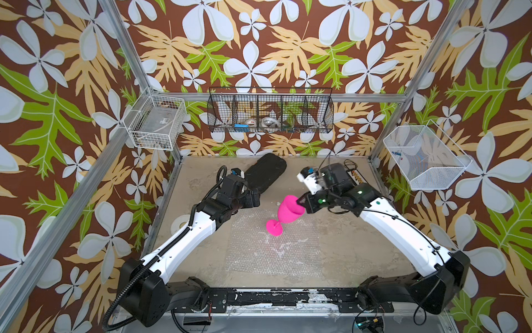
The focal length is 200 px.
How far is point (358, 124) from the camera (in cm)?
109.3
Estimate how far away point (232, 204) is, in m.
0.63
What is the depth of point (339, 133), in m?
1.14
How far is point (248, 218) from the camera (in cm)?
97.2
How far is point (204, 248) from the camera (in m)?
0.89
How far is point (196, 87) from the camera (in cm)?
93.2
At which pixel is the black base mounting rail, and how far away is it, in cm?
(345, 300), 75.8 cm
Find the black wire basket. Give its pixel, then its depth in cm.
(272, 110), 101.4 cm
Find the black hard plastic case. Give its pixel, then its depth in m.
(268, 166), 1.103 m
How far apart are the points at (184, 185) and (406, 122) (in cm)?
117.2
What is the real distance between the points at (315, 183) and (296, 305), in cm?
46.3
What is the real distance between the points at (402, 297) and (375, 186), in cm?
67.7
